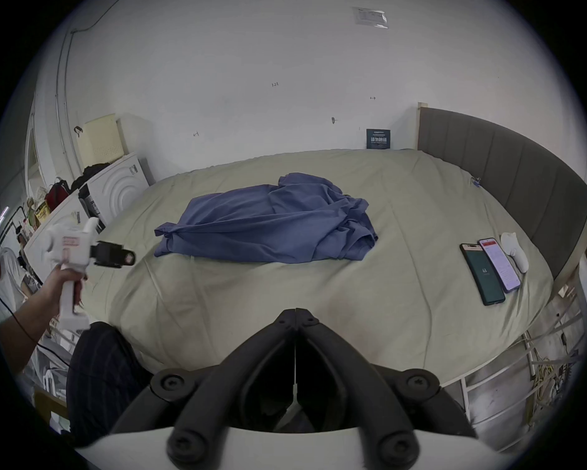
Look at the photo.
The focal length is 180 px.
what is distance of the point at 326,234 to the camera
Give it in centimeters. 34.2 centimeters
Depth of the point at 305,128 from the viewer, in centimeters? 102.2 centimeters
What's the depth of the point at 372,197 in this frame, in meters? 0.481 meters
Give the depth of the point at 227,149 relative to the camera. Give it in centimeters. 112.9 centimeters
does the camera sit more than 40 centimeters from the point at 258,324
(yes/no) no
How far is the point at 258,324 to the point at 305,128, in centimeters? 114.2 centimeters
